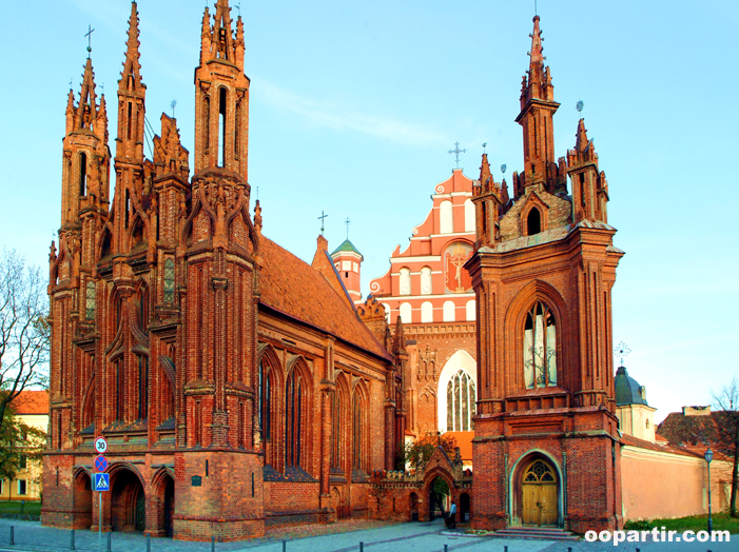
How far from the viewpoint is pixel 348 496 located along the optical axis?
122 feet

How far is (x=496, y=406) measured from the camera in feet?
96.1

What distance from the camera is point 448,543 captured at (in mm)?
25438

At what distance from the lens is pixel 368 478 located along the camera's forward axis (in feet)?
129

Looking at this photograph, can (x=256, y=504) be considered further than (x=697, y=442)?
No

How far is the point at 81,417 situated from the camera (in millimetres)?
30609

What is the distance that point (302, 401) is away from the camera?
114 feet

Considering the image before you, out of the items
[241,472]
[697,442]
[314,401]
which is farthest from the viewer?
[697,442]

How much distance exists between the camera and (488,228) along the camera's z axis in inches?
1230

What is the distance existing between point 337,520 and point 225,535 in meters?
11.9

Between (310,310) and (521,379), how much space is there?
11478 mm

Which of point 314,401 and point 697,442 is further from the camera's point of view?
point 697,442

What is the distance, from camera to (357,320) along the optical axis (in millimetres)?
47875

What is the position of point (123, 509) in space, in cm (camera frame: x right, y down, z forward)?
(-933, 887, 2877)

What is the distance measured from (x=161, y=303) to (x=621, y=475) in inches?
709

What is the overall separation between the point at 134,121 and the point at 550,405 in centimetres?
2089

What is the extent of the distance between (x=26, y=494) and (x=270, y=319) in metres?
46.8

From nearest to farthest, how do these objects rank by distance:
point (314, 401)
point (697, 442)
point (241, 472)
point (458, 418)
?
point (241, 472), point (314, 401), point (458, 418), point (697, 442)

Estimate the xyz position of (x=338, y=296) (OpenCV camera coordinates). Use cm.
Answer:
(-194, 130, 4800)

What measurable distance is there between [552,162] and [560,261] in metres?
5.24

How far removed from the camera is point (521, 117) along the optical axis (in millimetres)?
33531

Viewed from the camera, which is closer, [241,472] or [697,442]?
[241,472]

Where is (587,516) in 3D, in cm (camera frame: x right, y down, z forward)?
(749, 826, 2598)
